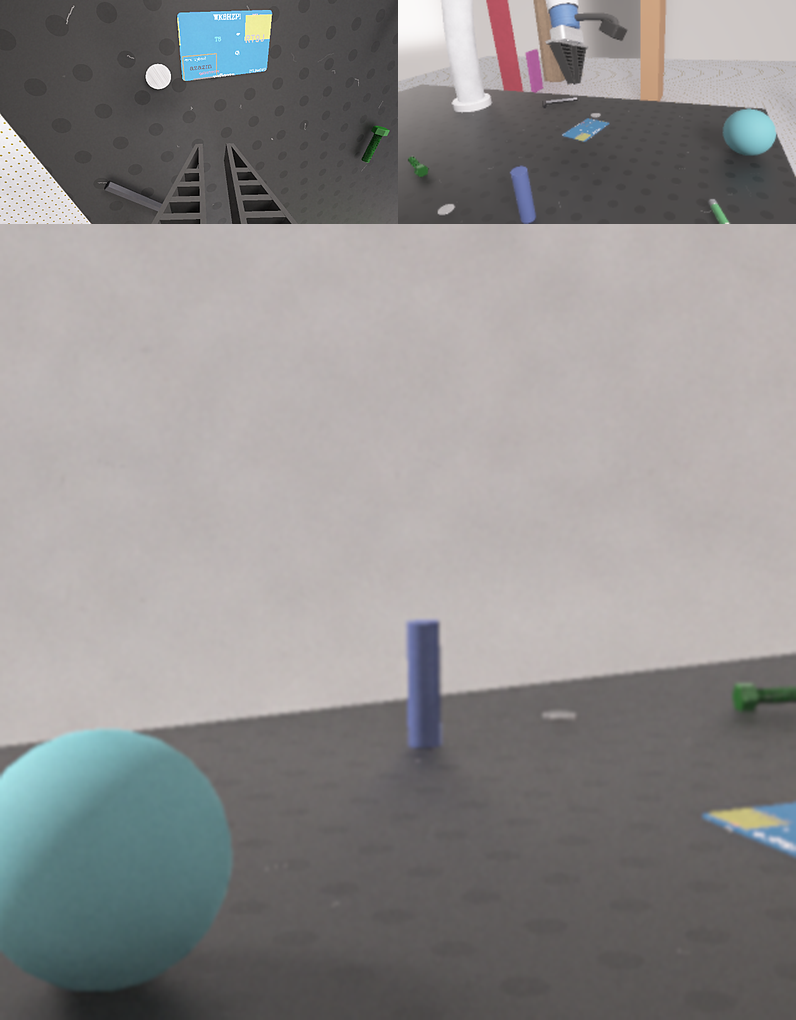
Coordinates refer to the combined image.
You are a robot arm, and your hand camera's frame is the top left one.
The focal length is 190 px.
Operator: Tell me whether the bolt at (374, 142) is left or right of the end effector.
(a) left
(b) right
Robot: (b) right
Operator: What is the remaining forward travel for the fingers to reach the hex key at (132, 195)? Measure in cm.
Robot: 2.0 centimetres
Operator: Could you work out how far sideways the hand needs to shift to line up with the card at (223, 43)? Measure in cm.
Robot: right 1.4 centimetres
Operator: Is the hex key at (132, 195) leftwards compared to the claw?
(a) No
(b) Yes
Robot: (b) Yes
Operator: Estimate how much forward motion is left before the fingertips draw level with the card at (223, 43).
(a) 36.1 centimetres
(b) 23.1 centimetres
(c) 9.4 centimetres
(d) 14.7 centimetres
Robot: (c) 9.4 centimetres
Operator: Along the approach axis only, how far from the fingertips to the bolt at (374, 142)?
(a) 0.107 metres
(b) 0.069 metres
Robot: (a) 0.107 metres
